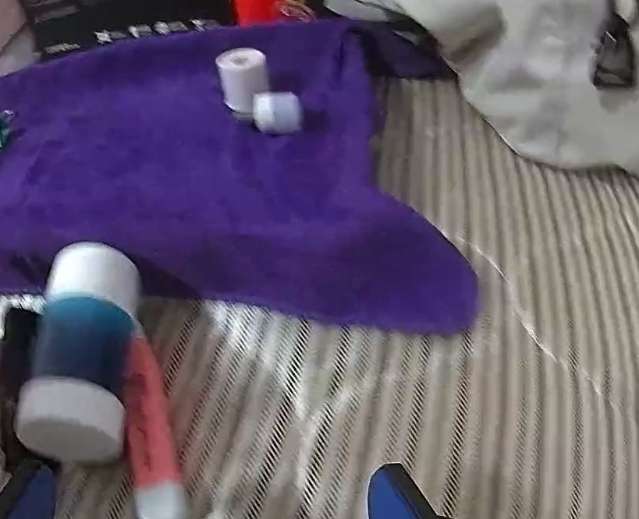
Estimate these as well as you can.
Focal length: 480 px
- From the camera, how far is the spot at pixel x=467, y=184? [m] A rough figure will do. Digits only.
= 0.24
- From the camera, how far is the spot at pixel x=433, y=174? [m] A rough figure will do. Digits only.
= 0.25
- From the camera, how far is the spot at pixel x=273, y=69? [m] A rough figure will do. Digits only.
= 0.31
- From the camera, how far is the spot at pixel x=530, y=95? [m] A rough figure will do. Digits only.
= 0.22
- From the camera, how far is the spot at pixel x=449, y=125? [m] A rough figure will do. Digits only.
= 0.28
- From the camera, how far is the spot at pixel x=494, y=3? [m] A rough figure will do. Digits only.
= 0.21
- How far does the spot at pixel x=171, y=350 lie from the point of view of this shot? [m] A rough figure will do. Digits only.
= 0.18
